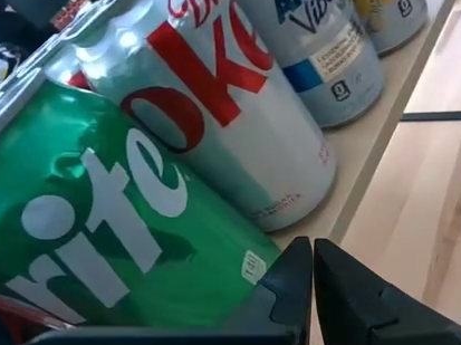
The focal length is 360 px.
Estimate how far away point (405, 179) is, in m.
0.35
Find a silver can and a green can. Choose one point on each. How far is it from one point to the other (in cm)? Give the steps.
Silver can: pixel (175, 57), depth: about 11.8 cm
Green can: pixel (70, 220), depth: about 8.8 cm
Difference in the image plane: about 5.4 cm
Depth difference = 11.8 - 8.8 = 3.0 cm
Total distance = sqrt(difference in the image plane^2 + depth difference^2) = sqrt(5.4^2 + 3.0^2) = 6.2 cm
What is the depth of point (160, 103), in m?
0.13
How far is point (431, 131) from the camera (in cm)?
36.8
